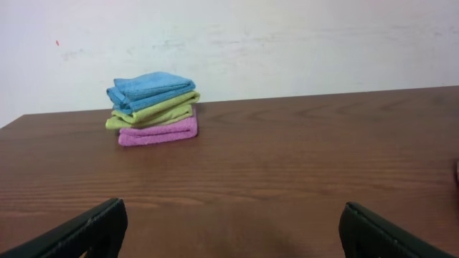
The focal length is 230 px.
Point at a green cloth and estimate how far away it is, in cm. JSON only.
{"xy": [173, 110], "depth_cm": 48.3}
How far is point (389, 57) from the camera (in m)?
0.611
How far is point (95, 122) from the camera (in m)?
0.579
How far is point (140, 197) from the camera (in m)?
0.340
